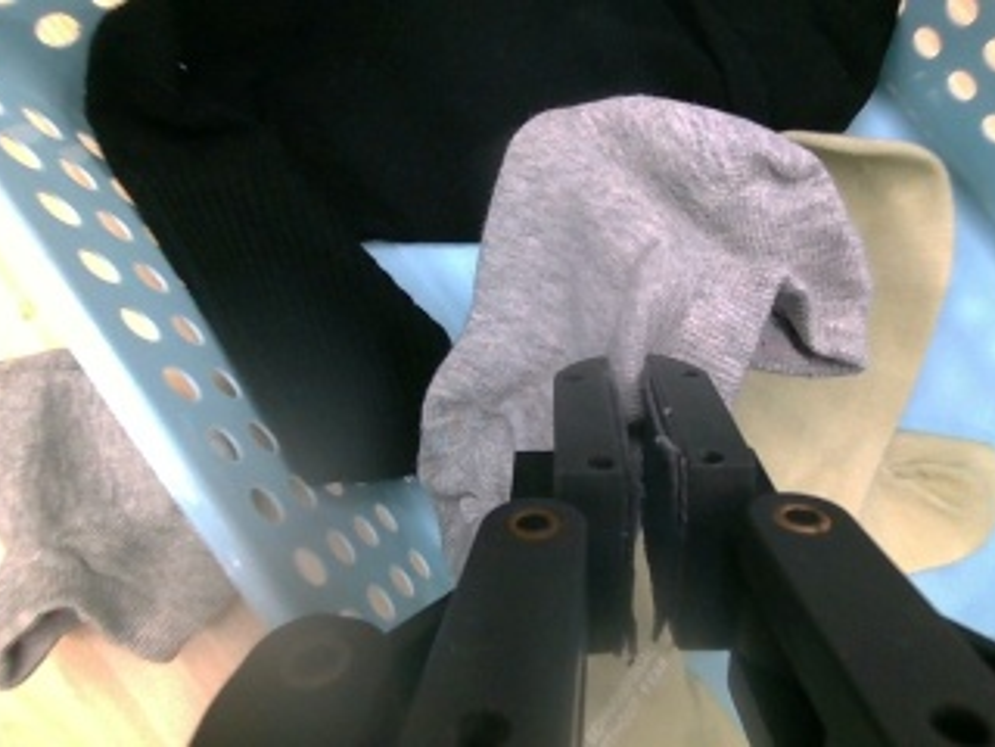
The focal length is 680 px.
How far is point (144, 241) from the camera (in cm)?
15.9
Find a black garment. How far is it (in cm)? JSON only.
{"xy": [306, 122], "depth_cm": 19.7}
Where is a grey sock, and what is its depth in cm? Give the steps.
Pixel: (110, 568)
Endpoints: (50, 352), (100, 631)
Apparent span = √((100 − 50)² + (631 − 352)²) = 283 px
True span ≈ 8.1 cm
Depth = focal length × true span ÷ apparent span = 680 × 8.1 ÷ 283 = 19.5 cm
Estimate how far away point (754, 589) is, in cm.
6.9
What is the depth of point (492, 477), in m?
0.149
